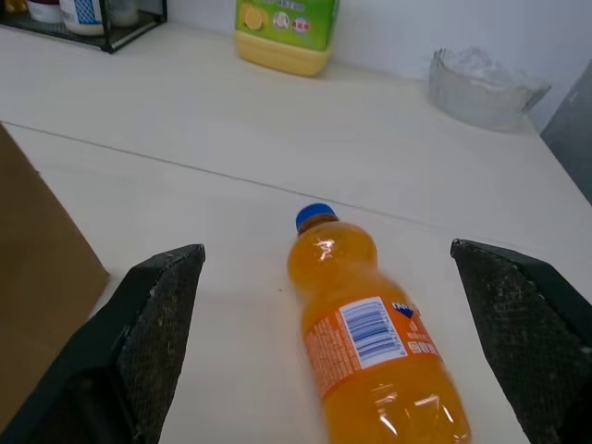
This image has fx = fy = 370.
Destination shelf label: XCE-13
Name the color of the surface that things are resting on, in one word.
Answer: White
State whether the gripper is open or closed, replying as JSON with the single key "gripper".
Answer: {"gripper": "open"}
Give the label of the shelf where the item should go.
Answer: XCE-13
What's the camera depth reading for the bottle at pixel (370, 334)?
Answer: 15.7 cm
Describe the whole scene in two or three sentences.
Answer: An orange plastic bottle with a blue cap lies on a pale surface between two dark gripper fingers. Behind it are a green and yellow container, a clear bowl-like container at the right, and a black rack holding jars at the upper left. Part of a brown, cardboard-like object is visible at the left edge.
